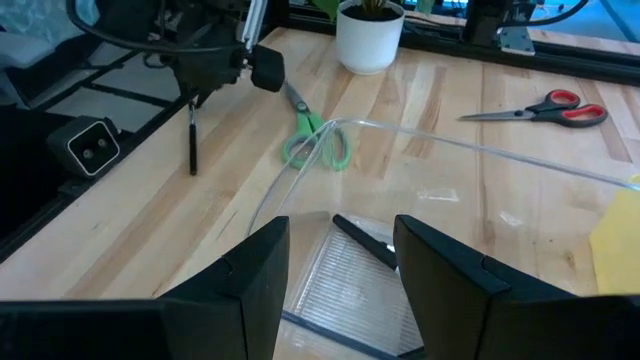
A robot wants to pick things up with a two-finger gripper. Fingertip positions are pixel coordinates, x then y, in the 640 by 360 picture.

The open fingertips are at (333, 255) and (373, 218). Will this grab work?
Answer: Yes

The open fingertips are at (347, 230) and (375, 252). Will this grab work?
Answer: No

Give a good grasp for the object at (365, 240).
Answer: [[349, 252], [372, 230]]

